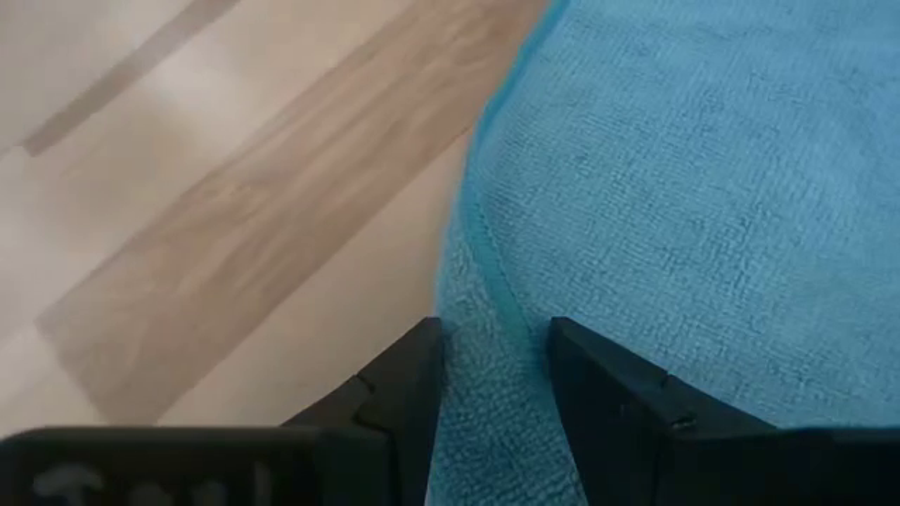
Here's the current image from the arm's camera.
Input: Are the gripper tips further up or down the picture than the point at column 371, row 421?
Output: up
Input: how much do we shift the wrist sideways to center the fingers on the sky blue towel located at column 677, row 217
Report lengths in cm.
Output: 4.8 centimeters to the right
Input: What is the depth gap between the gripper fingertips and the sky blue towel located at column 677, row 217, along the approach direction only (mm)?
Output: around 18 millimeters
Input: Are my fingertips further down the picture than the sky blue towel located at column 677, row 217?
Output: yes
